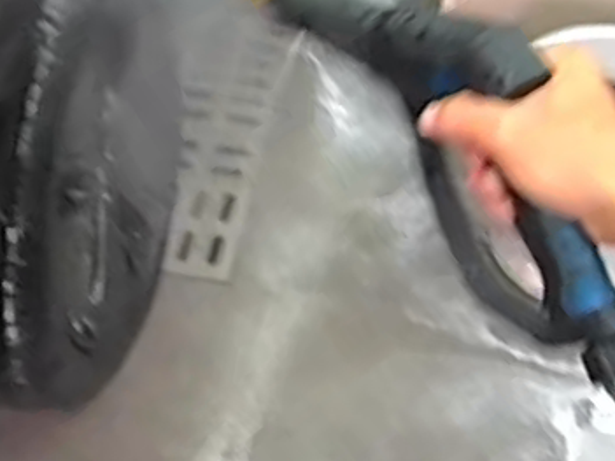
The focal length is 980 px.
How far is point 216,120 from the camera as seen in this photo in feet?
7.779

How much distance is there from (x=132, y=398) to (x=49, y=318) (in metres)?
0.411

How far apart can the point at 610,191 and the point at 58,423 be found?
1.516 metres

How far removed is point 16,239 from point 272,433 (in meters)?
0.726

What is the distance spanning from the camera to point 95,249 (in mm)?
1661

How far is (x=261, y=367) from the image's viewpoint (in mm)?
1938

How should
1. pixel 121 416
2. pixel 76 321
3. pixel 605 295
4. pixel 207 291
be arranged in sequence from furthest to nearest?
pixel 207 291 → pixel 121 416 → pixel 76 321 → pixel 605 295

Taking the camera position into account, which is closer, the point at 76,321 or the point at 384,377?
the point at 76,321

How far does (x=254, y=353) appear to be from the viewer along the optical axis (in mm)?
1962

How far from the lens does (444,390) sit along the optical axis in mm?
1902

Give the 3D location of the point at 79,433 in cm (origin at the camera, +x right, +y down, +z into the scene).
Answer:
(-41.6, 37.1, 179.6)

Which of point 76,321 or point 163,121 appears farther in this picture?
point 163,121

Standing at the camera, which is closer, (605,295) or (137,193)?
(605,295)

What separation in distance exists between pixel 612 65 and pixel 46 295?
47.85 inches

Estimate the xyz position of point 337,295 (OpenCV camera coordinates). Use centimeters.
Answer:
(6.3, 13.7, 207.0)

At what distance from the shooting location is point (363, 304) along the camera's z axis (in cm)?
205.7

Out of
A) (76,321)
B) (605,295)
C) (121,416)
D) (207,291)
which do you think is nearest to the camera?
(605,295)

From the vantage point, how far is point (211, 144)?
7.676 ft

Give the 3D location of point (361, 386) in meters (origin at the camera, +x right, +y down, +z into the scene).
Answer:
(0.107, 0.307, 1.924)

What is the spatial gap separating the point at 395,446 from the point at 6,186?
92.6 cm

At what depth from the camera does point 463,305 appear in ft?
6.599

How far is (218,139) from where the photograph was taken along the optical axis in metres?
2.373

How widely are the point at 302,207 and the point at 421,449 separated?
596 millimetres
